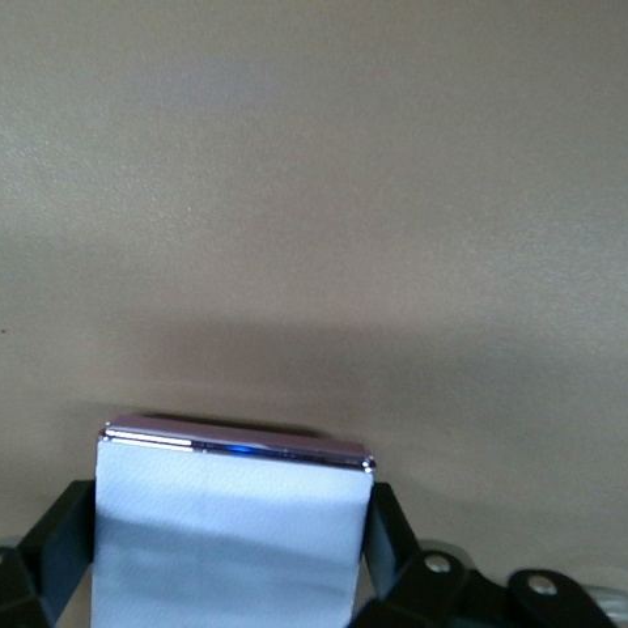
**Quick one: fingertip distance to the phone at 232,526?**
3.0 cm, roughly.

